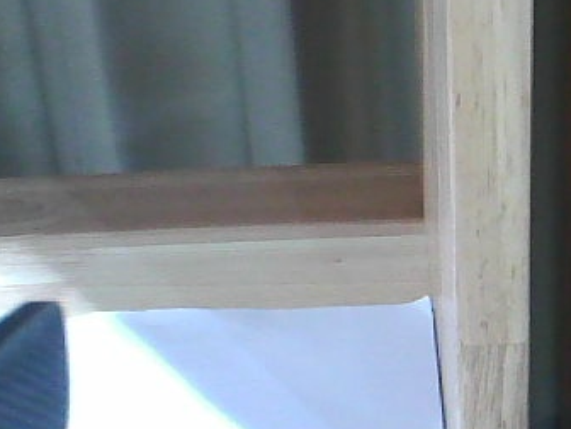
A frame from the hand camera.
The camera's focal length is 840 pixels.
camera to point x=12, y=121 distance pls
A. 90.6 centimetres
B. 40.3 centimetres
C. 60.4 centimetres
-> C
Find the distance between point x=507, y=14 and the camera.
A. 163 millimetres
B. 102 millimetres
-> A
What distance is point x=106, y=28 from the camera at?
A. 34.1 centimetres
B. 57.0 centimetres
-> B
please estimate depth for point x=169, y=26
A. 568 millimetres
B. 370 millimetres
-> A
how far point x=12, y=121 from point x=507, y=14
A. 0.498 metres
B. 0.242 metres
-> A
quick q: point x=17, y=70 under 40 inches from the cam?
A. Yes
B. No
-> A
